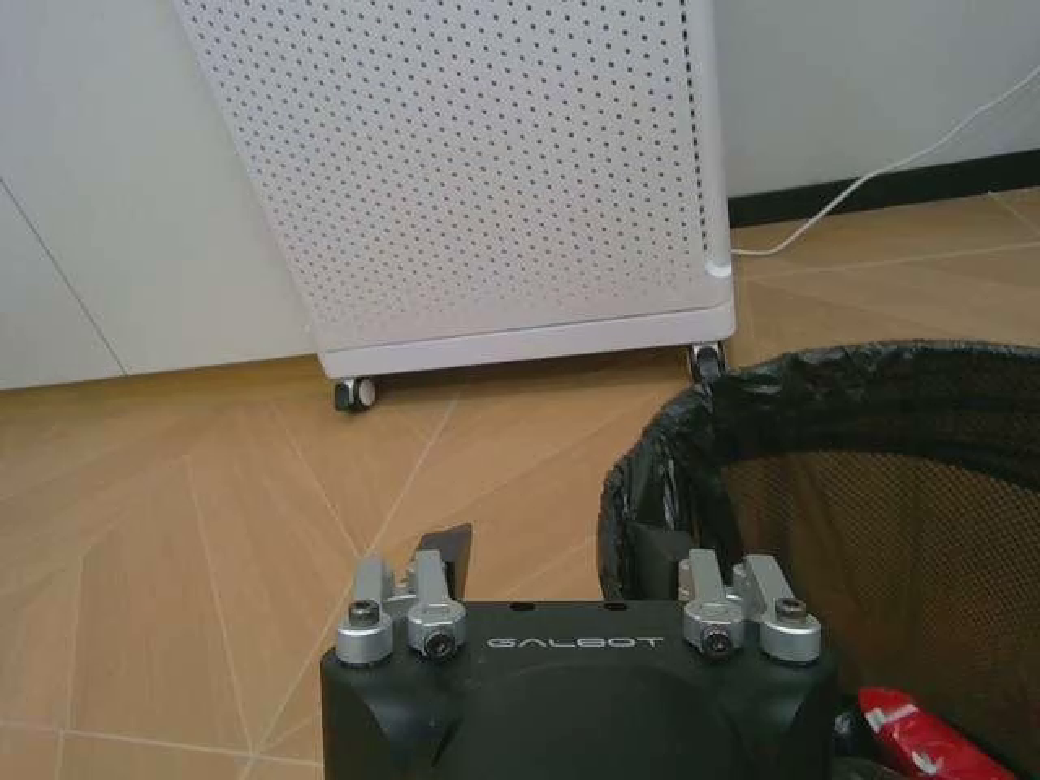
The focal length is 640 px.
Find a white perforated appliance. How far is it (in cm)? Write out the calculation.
Location: (485, 177)
Opposite edges: (257, 190), (721, 155)
Span in the image = √((721 - 257)² + (190 - 155)²) = 465 px
Actual span ≈ 53.3 cm
Distance = focal length · actual span / span in the image = 640 · 53.3 / 465 = 73.4 cm
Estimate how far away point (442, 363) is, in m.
0.845
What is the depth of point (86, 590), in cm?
72.7
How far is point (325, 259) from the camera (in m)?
0.797
